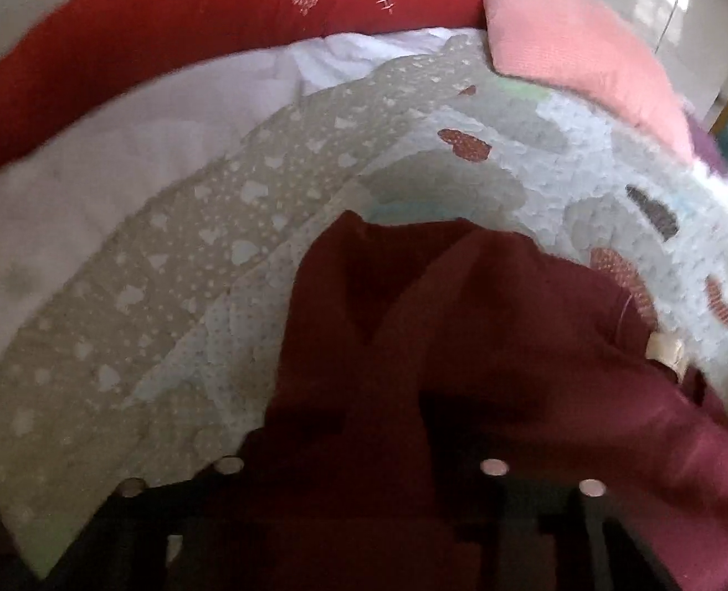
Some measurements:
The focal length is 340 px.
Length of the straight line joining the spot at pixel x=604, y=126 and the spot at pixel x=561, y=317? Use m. ~0.362 meters
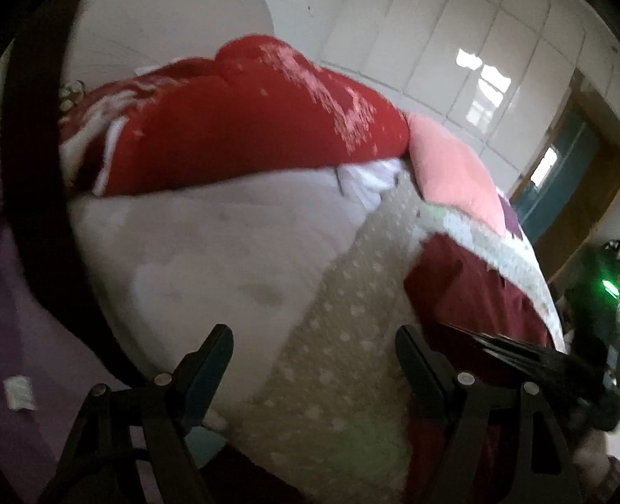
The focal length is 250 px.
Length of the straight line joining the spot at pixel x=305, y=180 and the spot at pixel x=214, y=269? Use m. ~0.247 meters
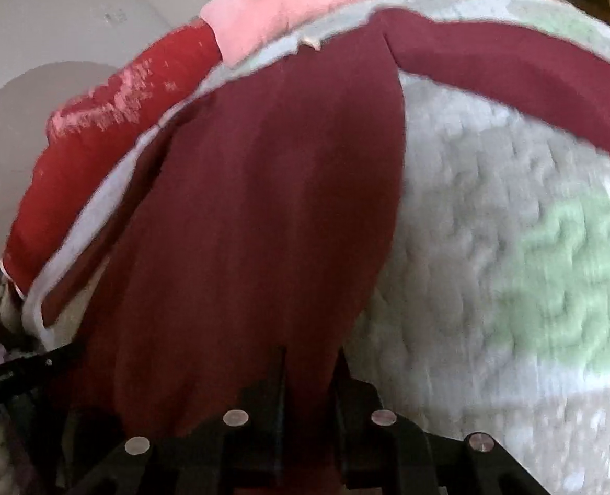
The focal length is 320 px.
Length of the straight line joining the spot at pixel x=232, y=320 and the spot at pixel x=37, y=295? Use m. ~0.560 meters
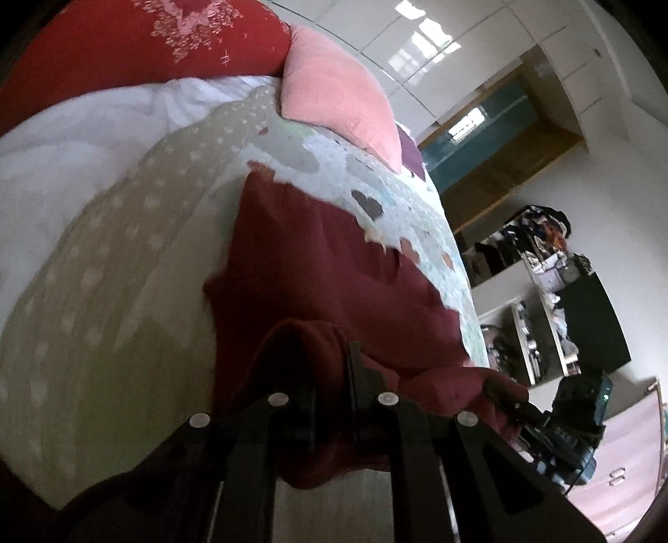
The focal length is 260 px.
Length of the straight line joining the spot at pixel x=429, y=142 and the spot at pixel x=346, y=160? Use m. ~2.502 meters
